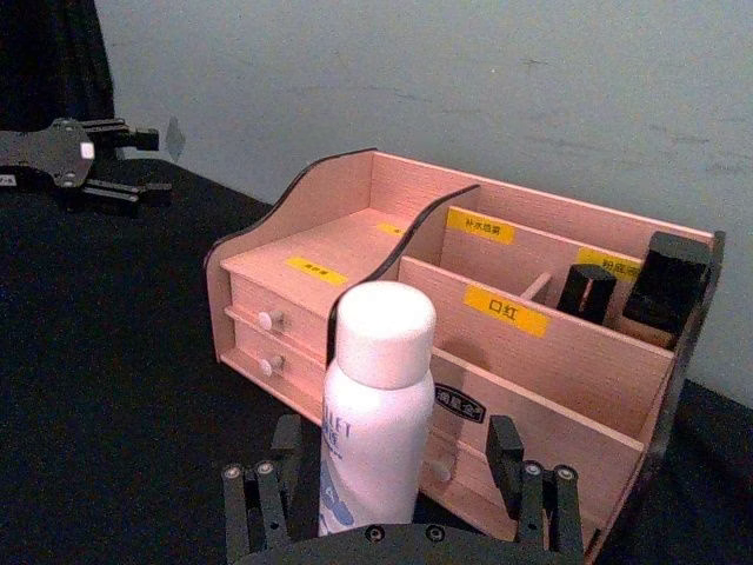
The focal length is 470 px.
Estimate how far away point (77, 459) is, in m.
0.268
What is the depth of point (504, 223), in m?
0.313
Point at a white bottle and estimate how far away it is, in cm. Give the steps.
Pixel: (374, 401)
Edges: (322, 407), (432, 410)
Size in pixels = √((432 − 322)² + (410 − 407)²) = 110 px
Physical size ≈ 4.2 cm
Distance from the camera = focal length × physical size ÷ size in pixels = 470 × 4.2 ÷ 110 = 17.9 cm
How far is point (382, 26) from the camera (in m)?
0.468
